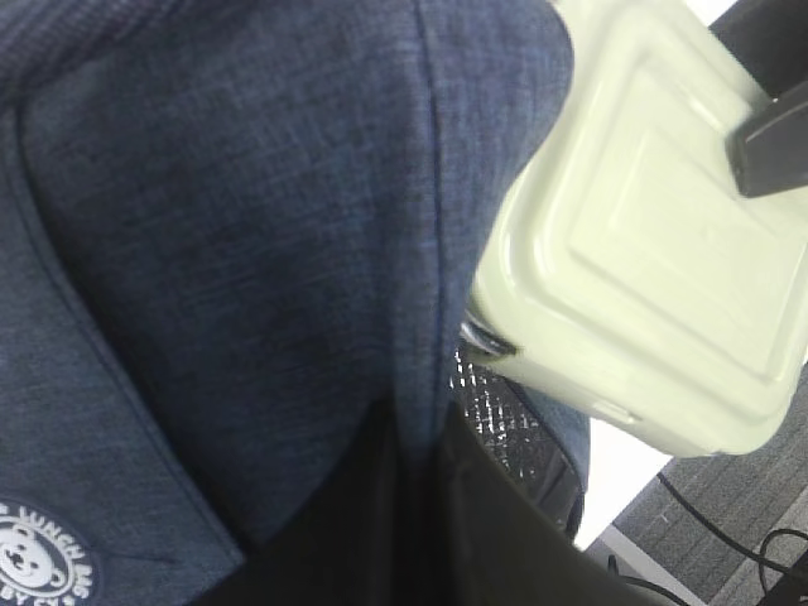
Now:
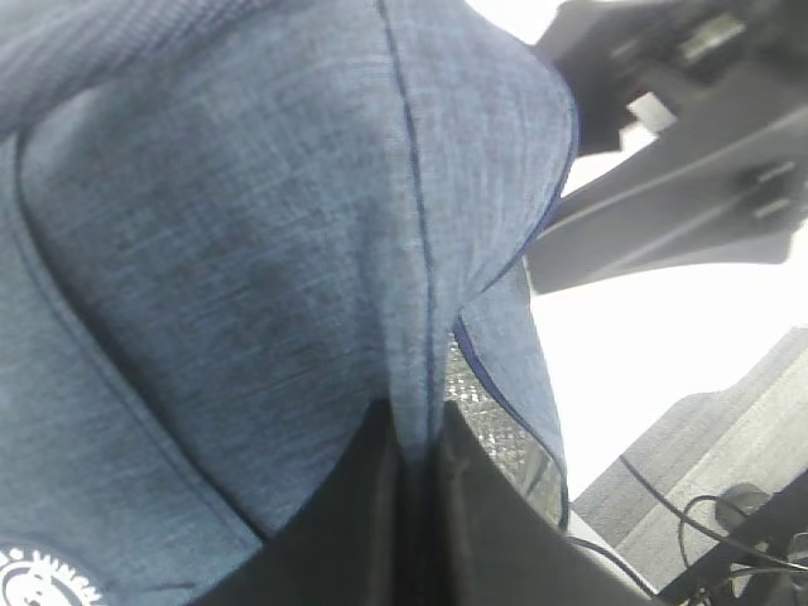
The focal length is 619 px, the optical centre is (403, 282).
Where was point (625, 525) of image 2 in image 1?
[719, 573]
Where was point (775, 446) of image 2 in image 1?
out of view
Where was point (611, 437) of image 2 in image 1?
[635, 462]
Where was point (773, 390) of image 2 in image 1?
out of view
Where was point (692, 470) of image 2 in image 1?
[792, 509]
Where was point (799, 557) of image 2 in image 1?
out of view
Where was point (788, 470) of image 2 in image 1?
out of view
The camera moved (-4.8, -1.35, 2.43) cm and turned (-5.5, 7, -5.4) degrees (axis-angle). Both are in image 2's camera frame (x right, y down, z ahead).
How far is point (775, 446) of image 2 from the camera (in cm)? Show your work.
In image 1: out of view, so can't triangulate
Depth by eye ≈ 146.0 cm
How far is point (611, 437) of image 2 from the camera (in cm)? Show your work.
In image 1: (635, 462)
Lens distortion: small
Without the rotation = (635, 462) rotated by (5.5, -7, 5.4) degrees = (534, 410)
Parallax in x = 534 − 611 = -77 px
Pixels from centre = 534 − 403 = 131 px
Depth = (focal length × move right − pixels from centre × move ahead) / parallax = (619 × (-4.8) − 131 × 2.43) / (-77) = (-2971.2 − 318.33) / (-77) = -3289.53 / (-77) = 42.7 cm
